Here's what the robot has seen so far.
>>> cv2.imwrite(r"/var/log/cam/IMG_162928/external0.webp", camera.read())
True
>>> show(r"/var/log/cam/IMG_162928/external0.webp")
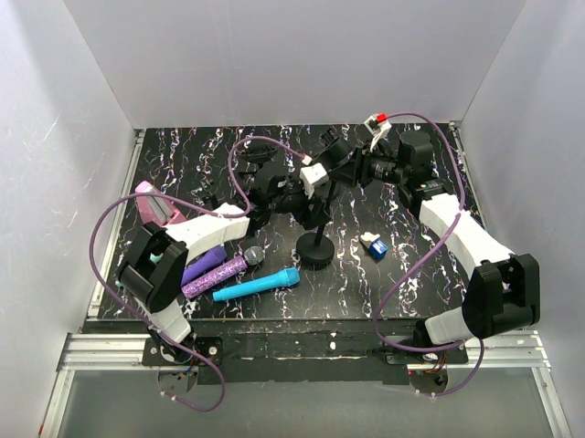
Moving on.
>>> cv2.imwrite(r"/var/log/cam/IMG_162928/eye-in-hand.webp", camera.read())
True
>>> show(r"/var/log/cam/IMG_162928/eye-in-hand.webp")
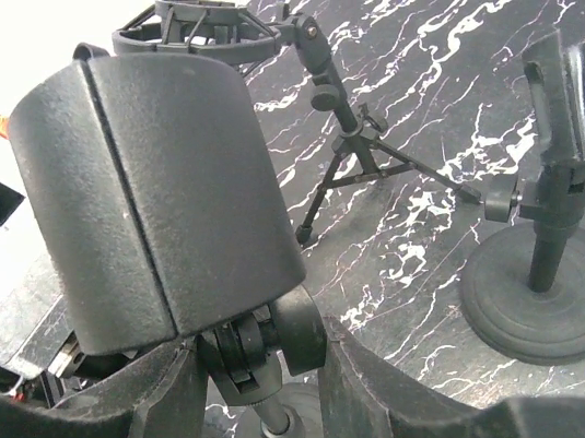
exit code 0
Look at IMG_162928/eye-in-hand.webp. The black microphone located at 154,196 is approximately 0.06 m in width.
